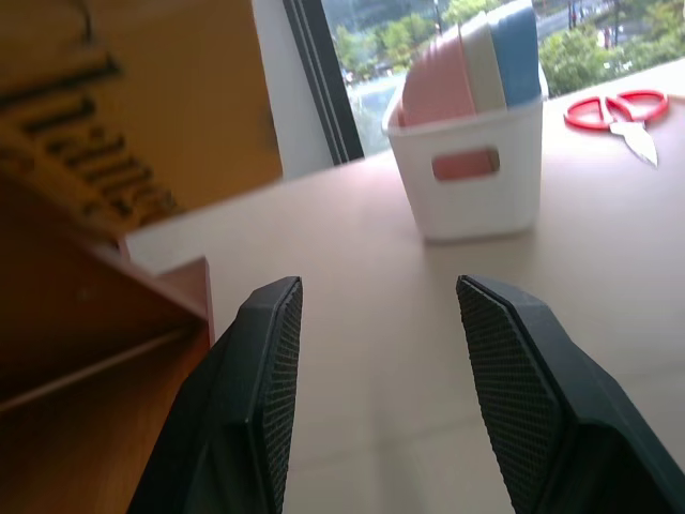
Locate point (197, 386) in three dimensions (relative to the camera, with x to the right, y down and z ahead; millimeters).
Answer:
(-23, 20, 66)

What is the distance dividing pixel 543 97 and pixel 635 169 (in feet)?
0.486

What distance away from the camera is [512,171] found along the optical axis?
310 millimetres

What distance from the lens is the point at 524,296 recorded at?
0.081 meters

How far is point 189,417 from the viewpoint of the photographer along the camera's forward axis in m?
0.060

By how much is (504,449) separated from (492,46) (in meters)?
0.283

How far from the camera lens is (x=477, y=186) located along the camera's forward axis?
323mm

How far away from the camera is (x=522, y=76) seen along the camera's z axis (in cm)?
28.7

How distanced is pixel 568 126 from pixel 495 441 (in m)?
0.516

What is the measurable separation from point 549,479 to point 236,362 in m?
0.051

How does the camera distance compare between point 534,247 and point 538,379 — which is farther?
point 534,247

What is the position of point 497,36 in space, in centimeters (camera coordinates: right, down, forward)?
(10.4, -14.9, 28.1)

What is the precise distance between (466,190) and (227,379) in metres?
0.295

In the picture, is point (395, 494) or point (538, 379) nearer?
point (538, 379)

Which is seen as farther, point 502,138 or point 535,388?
point 502,138

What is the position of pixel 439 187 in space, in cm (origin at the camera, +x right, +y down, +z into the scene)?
(7.6, -5.6, 33.2)

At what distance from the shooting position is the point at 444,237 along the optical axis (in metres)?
0.360

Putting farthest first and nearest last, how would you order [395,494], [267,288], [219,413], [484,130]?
[484,130] > [395,494] > [267,288] > [219,413]

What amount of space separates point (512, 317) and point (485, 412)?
1.01 inches

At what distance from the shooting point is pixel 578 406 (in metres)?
0.058

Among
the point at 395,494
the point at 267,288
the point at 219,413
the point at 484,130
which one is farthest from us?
the point at 484,130

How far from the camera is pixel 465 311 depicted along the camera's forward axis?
0.325 ft

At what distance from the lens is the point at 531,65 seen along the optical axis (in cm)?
28.8
